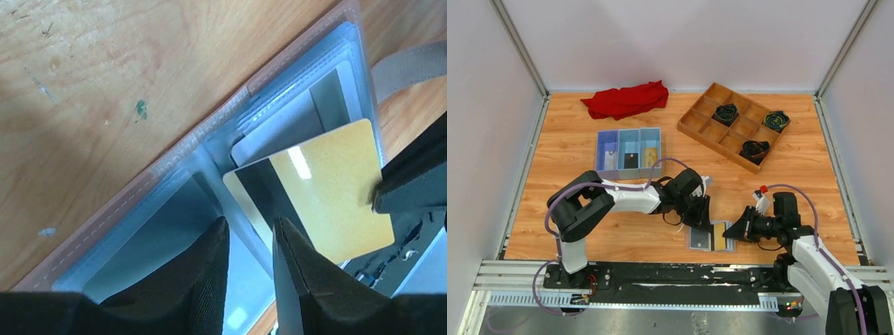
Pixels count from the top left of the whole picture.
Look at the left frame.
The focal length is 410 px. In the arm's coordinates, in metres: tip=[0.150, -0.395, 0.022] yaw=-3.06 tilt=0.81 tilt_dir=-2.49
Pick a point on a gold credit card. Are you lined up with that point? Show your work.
Gold credit card: pixel (334, 189)
Spot straight below the gripper: (241, 215)
Gap right in the picture ≈ 0.033 m
Gap up in the picture ≈ 0.007 m
Picture right, in the arm's axes = (cos(yaw), sin(yaw)) = (cos(-3.06), sin(-3.06)) = (-0.997, -0.082)
Picture up, in the arm's axes = (-sin(yaw), cos(yaw)) = (0.082, -0.997)
Move = gap right · picture right + gap up · picture up = 0.033 · (-0.997, -0.082) + 0.007 · (0.082, -0.997) = (-0.032, -0.010) m
New position = tip + move = (0.150, -0.395) + (-0.032, -0.010) = (0.118, -0.405) m
Distance to move = √((-0.032)² + (-0.010)²) = 0.034 m
Lined up (within 0.02 m)? 0.034 ≥ 0.02, so no
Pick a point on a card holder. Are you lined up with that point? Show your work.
Card holder: pixel (136, 246)
Spot straight below the gripper: (241, 215)
Gap right in the picture ≈ -0.039 m
Gap up in the picture ≈ 0.000 m
Picture right, in the arm's axes = (cos(yaw), sin(yaw)) = (cos(-3.06), sin(-3.06)) = (-0.997, -0.082)
Picture up, in the arm's axes = (-sin(yaw), cos(yaw)) = (0.082, -0.997)
Move = gap right · picture right + gap up · picture up = -0.039 · (-0.997, -0.082) + 0.000 · (0.082, -0.997) = (0.039, 0.003) m
New position = tip + move = (0.150, -0.395) + (0.039, 0.003) = (0.189, -0.392) m
Distance to move = √(0.039² + 0.003²) = 0.039 m
Lined up (within 0.02 m)? 0.039 ≥ 0.02, so no
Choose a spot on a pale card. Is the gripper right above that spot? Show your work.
Pale card: pixel (267, 135)
Spot straight below the gripper: (241, 215)
Gap right in the picture ≈ 0.013 m
Gap up in the picture ≈ 0.029 m
Picture right, in the arm's axes = (cos(yaw), sin(yaw)) = (cos(-3.06), sin(-3.06)) = (-0.997, -0.082)
Picture up, in the arm's axes = (-sin(yaw), cos(yaw)) = (0.082, -0.997)
Move = gap right · picture right + gap up · picture up = 0.013 · (-0.997, -0.082) + 0.029 · (0.082, -0.997) = (-0.011, -0.030) m
New position = tip + move = (0.150, -0.395) + (-0.011, -0.030) = (0.139, -0.425) m
Distance to move = √((-0.011)² + (-0.030)²) = 0.032 m
Lined up (within 0.02 m)? 0.032 ≥ 0.02, so no
